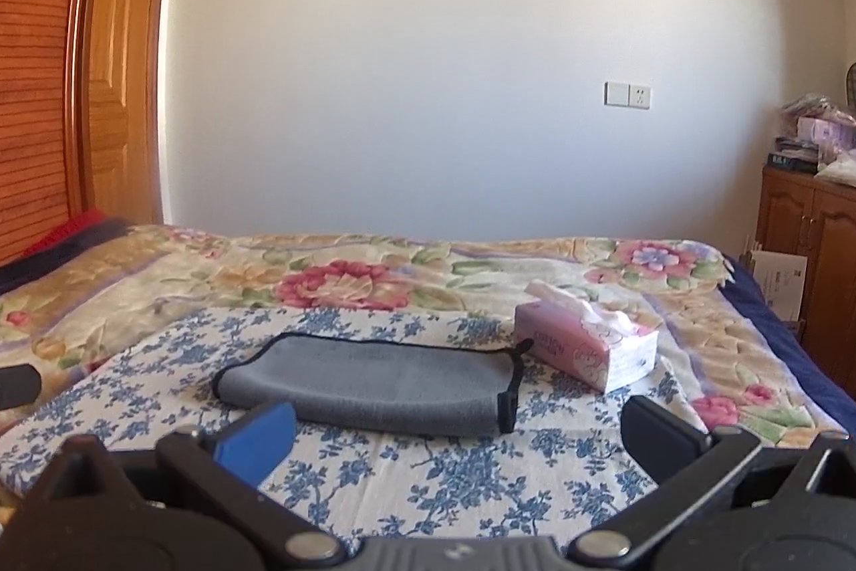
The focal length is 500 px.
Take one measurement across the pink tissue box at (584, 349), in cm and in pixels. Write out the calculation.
Physical span: about 16.6 cm
Edge pixels: (514, 331), (653, 367)
Span in the image = sqrt((653 - 514)^2 + (367 - 331)^2) = 144 px
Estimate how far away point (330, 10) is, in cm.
156.8
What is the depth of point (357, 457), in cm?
37.3
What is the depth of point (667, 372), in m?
0.509
